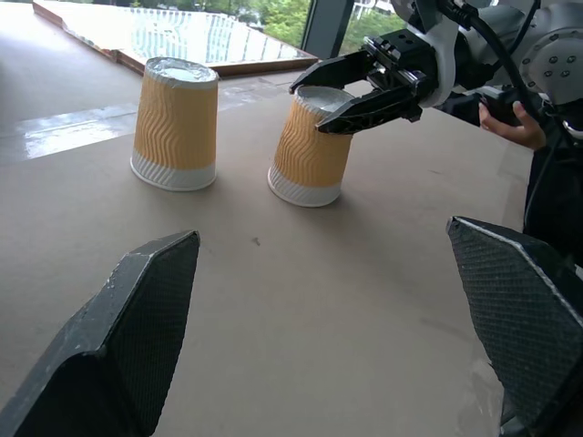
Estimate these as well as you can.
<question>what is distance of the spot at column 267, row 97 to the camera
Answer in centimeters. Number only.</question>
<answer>50.8</answer>
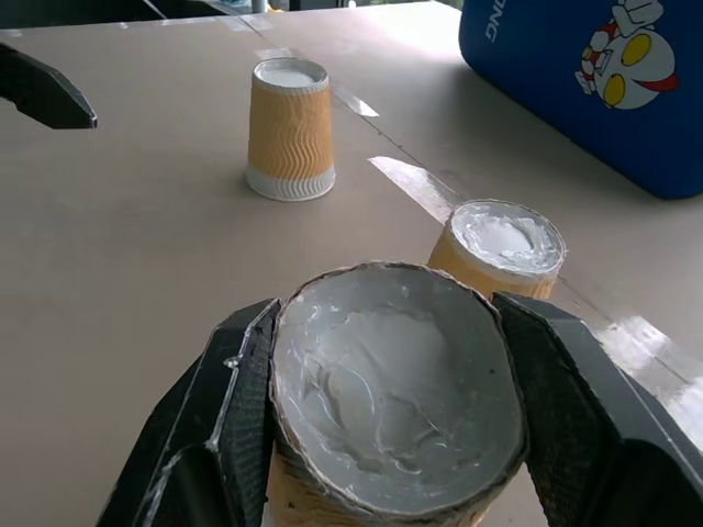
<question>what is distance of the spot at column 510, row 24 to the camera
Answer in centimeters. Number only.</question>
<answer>46.1</answer>
